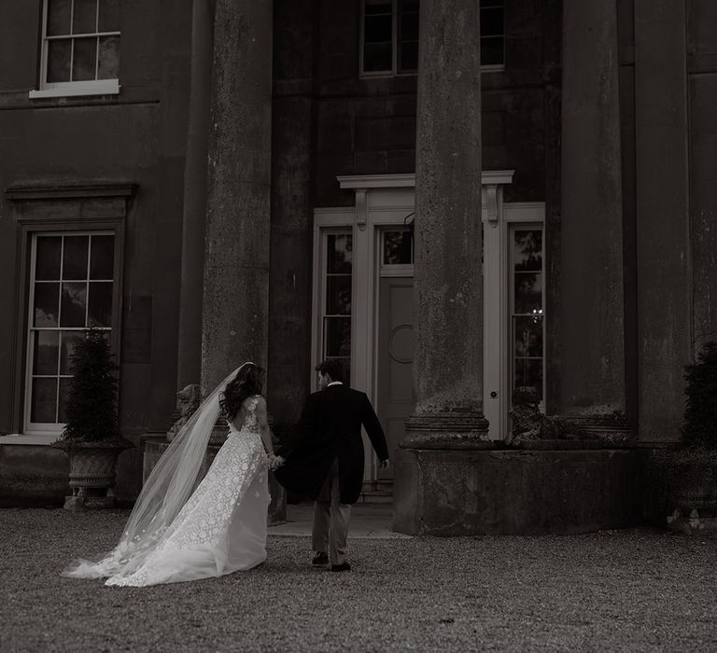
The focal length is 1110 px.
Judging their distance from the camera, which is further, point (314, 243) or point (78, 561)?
point (314, 243)

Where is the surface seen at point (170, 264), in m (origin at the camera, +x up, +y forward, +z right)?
(0.78, 13.88, -2.36)

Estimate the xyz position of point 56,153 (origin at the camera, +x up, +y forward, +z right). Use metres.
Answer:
(2.29, 14.62, -3.99)

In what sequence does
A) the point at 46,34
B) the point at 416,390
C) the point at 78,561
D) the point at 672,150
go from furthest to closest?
the point at 46,34, the point at 672,150, the point at 416,390, the point at 78,561

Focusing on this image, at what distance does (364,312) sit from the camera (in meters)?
14.2

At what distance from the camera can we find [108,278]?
14.5 metres

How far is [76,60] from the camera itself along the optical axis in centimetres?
1493

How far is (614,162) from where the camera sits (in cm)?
1184

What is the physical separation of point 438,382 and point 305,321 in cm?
410

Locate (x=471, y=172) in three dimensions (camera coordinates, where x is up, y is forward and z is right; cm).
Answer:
(149, 1063, 109)

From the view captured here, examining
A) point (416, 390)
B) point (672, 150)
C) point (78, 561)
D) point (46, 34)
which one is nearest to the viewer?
point (78, 561)

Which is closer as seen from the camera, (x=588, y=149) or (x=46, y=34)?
(x=588, y=149)

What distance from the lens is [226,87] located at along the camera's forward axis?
37.3 feet

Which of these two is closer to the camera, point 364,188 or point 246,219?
point 246,219

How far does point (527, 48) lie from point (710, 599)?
846 centimetres

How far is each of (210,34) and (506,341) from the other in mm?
5194

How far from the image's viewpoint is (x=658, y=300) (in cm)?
1237

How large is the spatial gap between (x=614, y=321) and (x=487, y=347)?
237 cm

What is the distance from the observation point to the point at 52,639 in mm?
5699

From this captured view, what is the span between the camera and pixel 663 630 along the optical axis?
20.5 feet

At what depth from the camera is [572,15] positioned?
39.4 feet

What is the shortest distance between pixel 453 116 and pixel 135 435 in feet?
19.7

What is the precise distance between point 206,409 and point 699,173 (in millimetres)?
6742
